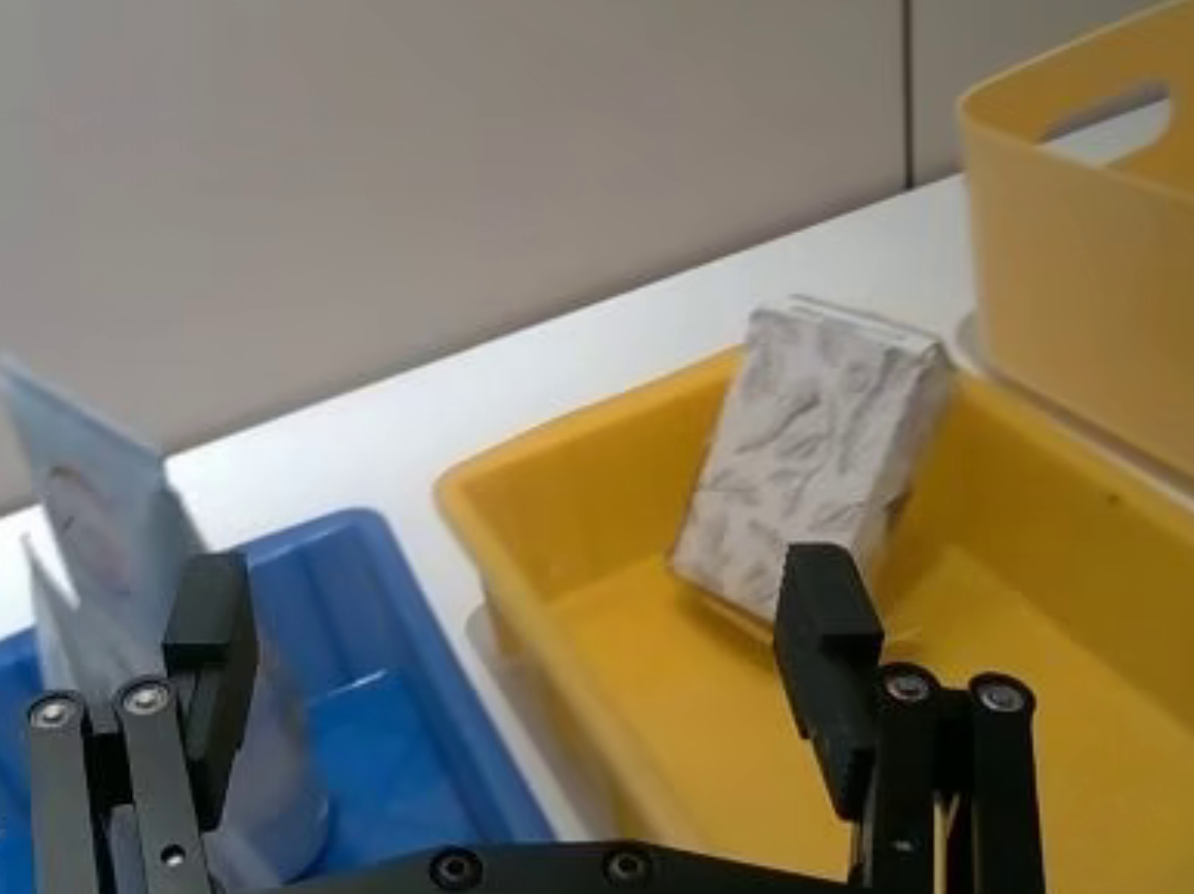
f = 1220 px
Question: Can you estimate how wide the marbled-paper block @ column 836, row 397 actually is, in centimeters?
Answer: About 6 centimeters across.

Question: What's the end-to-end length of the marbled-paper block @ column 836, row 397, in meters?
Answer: 0.10 meters end to end.

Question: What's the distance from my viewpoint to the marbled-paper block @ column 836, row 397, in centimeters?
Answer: Roughly 37 centimeters.

